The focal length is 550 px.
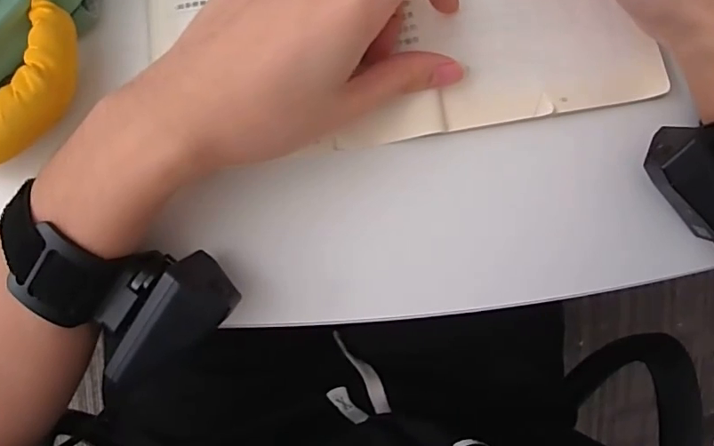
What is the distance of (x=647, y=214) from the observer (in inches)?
10.29

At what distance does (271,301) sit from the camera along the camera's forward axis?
254 millimetres

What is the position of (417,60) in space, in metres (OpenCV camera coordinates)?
(0.027, -0.071, 0.233)

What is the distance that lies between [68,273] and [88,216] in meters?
0.024

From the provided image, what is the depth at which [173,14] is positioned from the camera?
25.2 cm

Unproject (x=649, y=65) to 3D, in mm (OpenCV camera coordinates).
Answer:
(162, -79, 259)

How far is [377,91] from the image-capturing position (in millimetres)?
228

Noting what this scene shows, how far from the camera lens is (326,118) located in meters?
0.206

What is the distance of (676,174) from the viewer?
230 millimetres

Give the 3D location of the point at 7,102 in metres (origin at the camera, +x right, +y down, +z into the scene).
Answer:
(-0.158, -0.050, 0.206)

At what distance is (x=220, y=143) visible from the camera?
18.9 centimetres

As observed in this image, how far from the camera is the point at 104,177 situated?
183 mm

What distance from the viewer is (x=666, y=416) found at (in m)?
0.398
